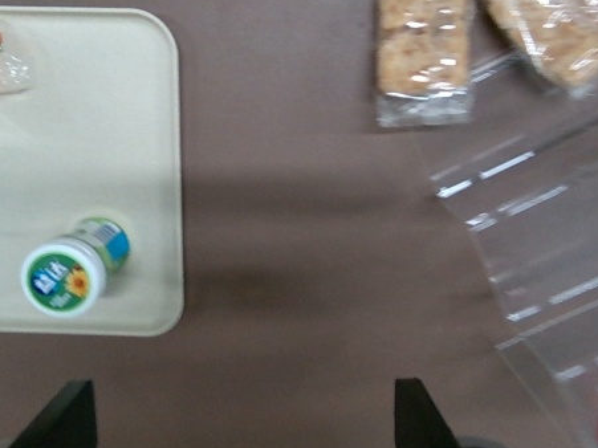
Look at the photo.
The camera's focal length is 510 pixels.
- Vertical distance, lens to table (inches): 16
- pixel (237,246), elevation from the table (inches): 0
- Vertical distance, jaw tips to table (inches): 11
